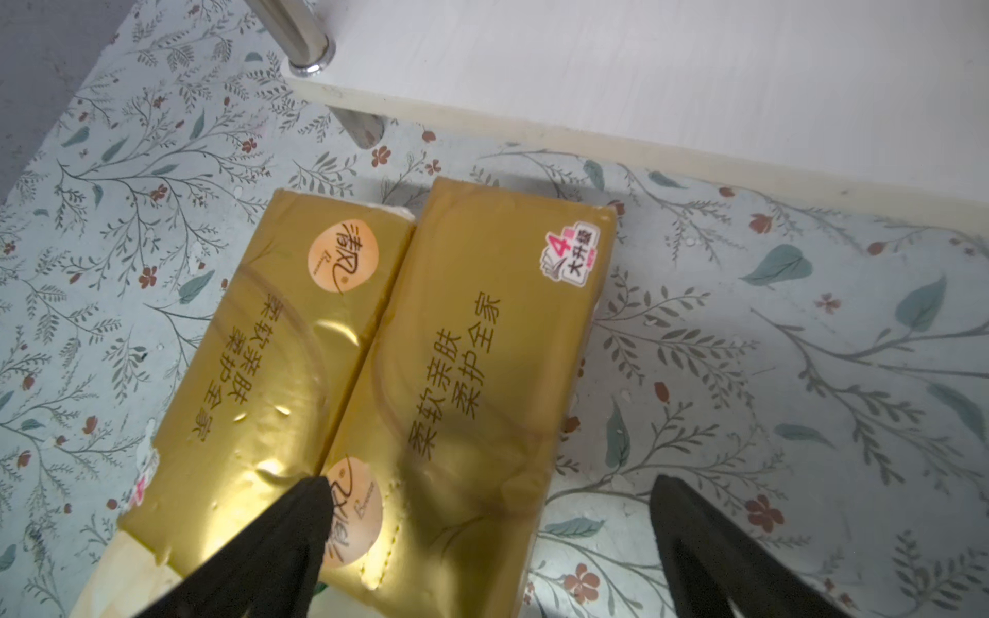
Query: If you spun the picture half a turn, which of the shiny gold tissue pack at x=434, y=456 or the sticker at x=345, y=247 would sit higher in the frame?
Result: the shiny gold tissue pack
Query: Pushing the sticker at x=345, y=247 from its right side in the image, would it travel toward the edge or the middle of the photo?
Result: the edge
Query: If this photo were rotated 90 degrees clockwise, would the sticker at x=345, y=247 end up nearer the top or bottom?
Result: top
